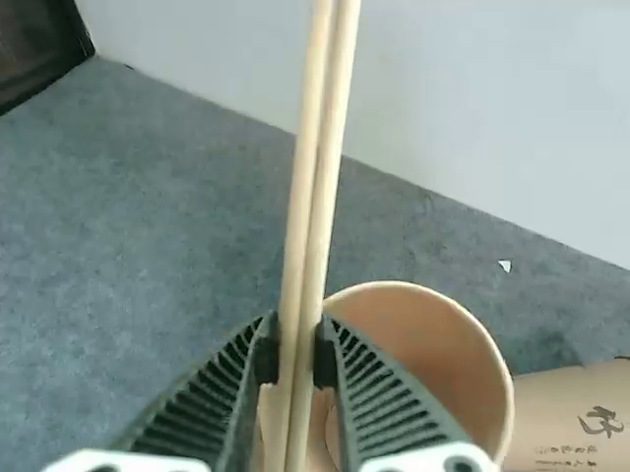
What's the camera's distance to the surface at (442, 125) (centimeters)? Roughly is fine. 38 cm
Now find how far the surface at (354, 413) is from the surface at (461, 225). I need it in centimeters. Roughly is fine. 34 cm
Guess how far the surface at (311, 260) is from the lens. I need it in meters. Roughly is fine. 0.12 m
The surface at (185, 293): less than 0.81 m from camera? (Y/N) Y
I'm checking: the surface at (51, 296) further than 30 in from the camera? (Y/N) N
